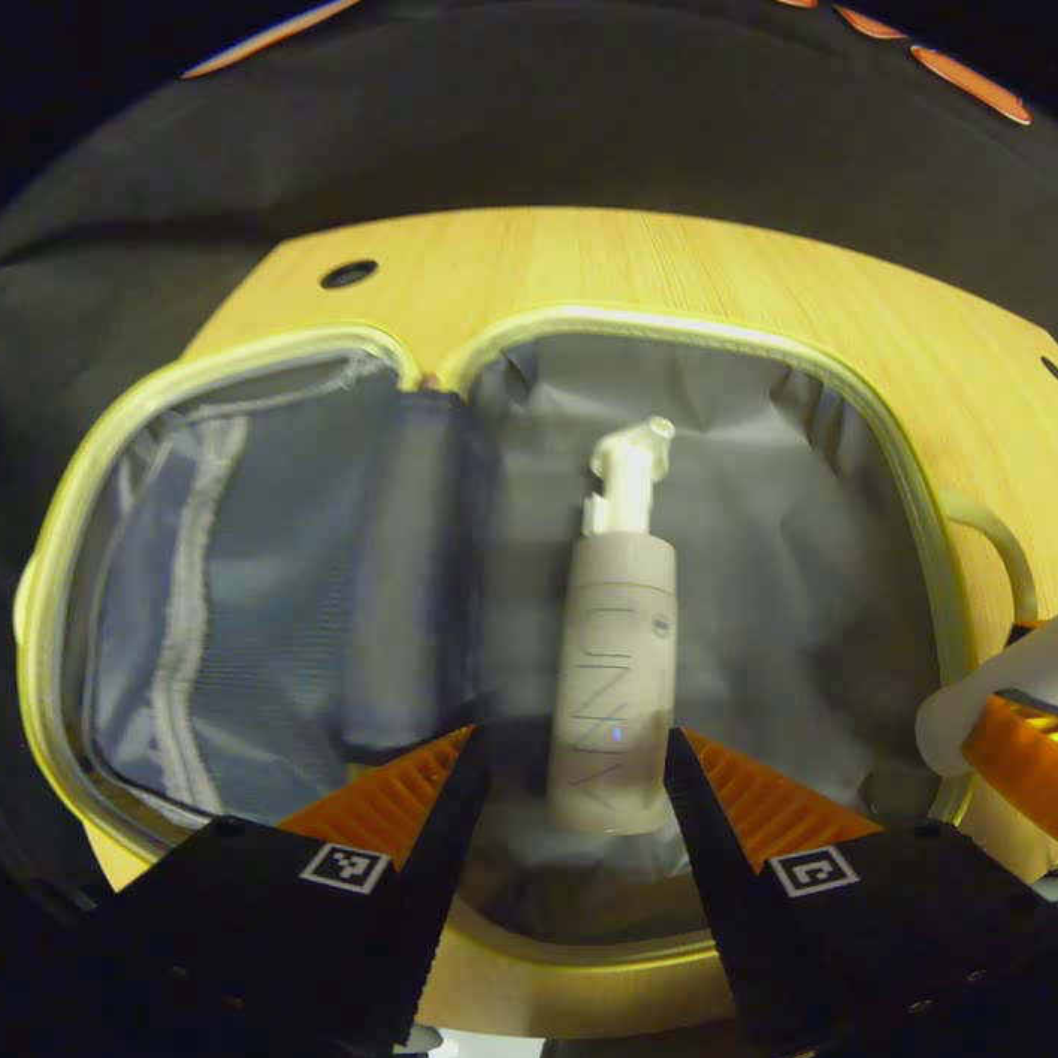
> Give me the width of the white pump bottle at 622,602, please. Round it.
4 cm
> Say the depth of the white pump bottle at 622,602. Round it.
17 cm
